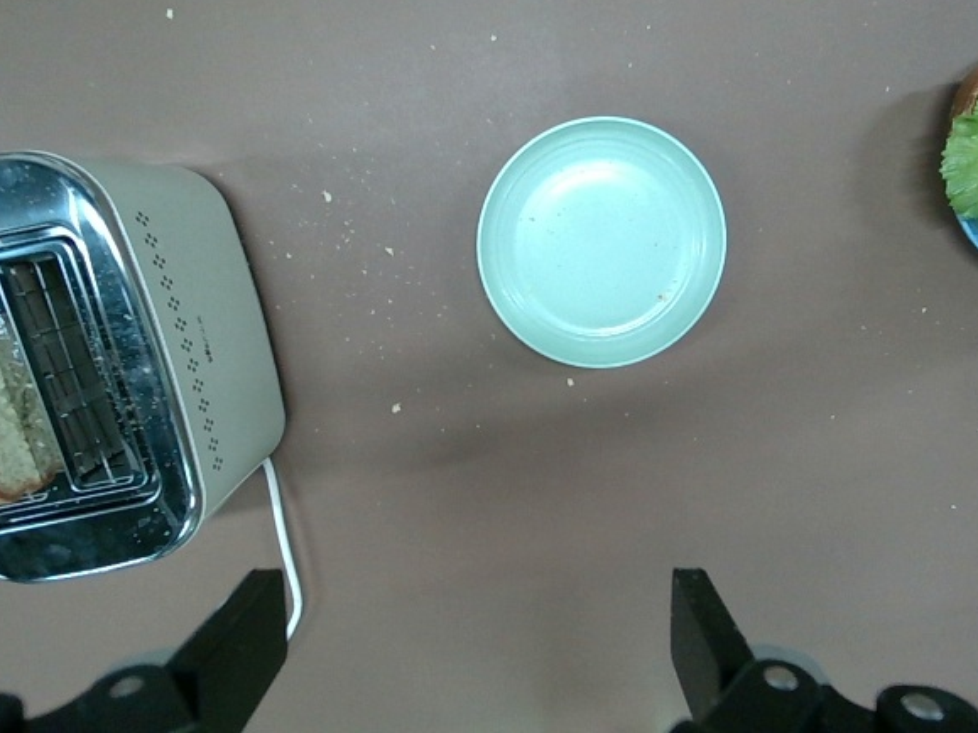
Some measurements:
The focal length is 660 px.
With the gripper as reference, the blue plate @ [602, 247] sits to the right.
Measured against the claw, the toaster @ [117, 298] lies left.
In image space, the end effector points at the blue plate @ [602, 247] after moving up.
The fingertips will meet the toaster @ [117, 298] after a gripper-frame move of 0.214 m to the left, 0.065 m up and 0.202 m forward.
